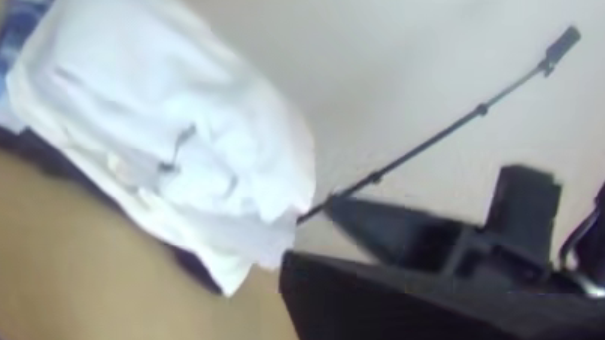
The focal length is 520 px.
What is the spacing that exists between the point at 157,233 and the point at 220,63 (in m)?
0.168

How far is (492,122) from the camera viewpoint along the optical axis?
66.82 inches

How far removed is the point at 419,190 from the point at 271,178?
1.501 metres

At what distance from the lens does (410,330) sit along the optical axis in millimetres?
75

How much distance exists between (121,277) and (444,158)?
60.32 inches

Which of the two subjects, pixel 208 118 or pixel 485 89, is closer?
pixel 208 118

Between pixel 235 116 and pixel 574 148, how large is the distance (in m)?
1.751

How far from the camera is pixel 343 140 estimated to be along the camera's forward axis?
5.951 feet

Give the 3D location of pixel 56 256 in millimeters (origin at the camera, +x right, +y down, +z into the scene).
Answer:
(-190, 72, 372)

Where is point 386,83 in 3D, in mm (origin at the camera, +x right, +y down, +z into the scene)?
(291, -280, 1730)

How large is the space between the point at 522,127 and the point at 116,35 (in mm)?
1644

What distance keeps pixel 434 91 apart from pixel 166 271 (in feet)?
4.572

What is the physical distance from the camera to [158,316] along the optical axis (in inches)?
17.31

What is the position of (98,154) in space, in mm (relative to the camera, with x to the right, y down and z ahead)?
(-171, -13, 412)

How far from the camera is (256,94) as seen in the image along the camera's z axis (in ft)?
1.475

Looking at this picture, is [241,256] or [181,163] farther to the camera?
[241,256]

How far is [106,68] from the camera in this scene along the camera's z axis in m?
0.332

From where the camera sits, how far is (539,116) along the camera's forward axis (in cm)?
168.7

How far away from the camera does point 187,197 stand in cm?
43.1

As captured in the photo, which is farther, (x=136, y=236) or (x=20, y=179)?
(x=136, y=236)

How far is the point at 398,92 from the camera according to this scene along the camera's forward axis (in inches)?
68.09

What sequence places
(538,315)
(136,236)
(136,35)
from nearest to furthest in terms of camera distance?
(538,315)
(136,35)
(136,236)

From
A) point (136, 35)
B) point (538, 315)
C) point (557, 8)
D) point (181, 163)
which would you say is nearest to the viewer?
point (538, 315)
